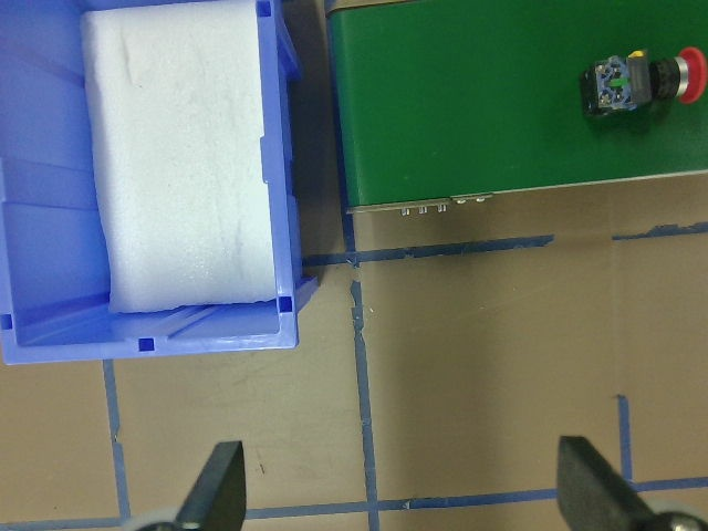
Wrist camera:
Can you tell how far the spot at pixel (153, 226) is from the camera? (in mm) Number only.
439

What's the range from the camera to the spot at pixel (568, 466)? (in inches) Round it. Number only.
5

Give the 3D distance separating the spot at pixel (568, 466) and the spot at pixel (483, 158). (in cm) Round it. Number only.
29

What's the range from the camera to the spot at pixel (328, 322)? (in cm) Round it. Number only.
48

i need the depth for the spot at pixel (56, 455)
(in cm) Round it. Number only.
50

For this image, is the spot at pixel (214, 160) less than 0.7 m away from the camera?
Yes

